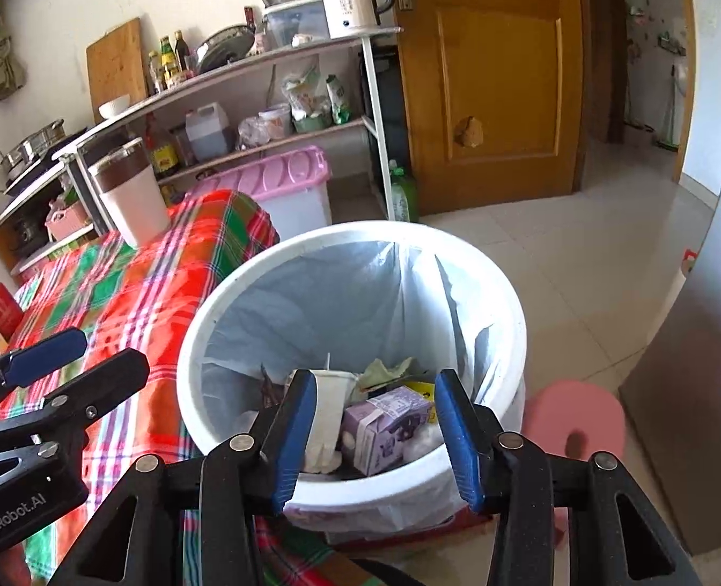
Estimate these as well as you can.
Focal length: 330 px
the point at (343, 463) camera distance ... 237 mm
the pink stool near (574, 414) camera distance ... 438 mm
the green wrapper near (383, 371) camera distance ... 281 mm
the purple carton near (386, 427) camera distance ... 230 mm
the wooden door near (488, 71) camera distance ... 901 mm
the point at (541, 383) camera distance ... 674 mm
